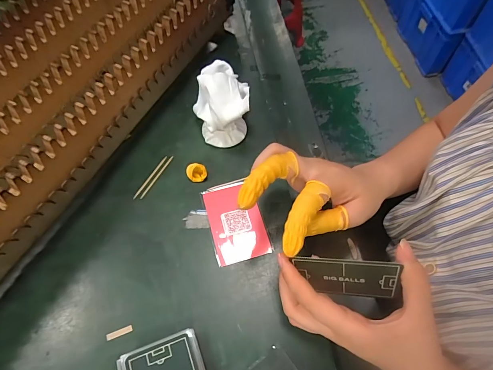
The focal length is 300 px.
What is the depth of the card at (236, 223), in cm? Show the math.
Edge pixels: (222, 184), (245, 261)
True span ≈ 8.4 cm
Span in pixels = √((245 − 222)² + (261 − 184)²) = 80 px
Distance = focal length × true span / span in pixels = 300 × 8.4 / 80 = 31.5 cm
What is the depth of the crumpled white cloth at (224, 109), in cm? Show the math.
Edge pixels: (224, 61), (214, 147)
True span ≈ 9.9 cm
Span in pixels = √((224 − 214)² + (147 − 61)²) = 87 px
Distance = focal length × true span / span in pixels = 300 × 9.9 / 87 = 34.1 cm
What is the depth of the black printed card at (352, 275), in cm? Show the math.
Edge pixels: (290, 261), (401, 267)
True span ≈ 9.0 cm
Span in pixels = √((401 − 290)² + (267 − 261)²) = 111 px
Distance = focal length × true span / span in pixels = 300 × 9.0 / 111 = 24.3 cm
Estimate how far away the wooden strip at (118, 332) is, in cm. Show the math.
Edge pixels: (106, 338), (132, 327)
True span ≈ 2.6 cm
Span in pixels = √((132 − 106)² + (338 − 327)²) = 28 px
Distance = focal length × true span / span in pixels = 300 × 2.6 / 28 = 27.9 cm
